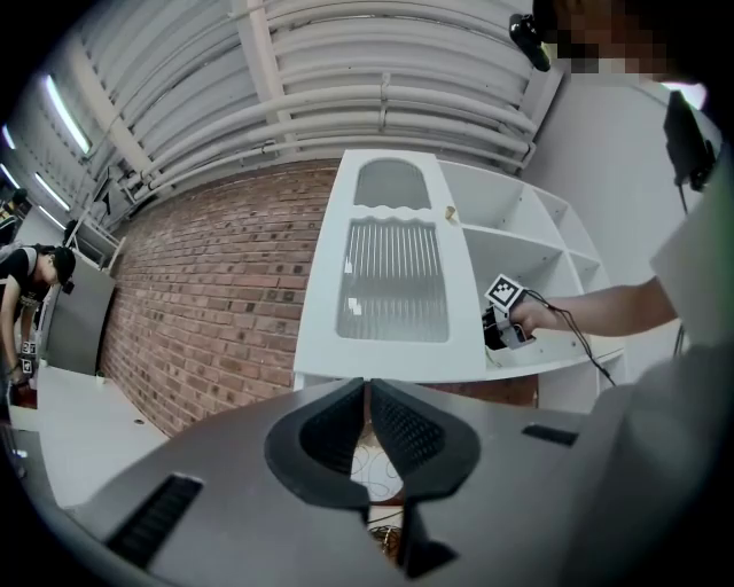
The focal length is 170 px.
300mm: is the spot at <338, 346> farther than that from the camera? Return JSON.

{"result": false}

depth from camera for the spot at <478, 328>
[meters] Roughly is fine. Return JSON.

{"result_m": 0.25}

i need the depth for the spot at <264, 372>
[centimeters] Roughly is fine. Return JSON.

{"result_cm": 54}

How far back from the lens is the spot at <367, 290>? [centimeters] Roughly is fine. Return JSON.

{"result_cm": 29}

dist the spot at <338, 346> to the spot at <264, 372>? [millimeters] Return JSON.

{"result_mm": 471}

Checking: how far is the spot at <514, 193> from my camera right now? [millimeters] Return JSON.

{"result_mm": 508}

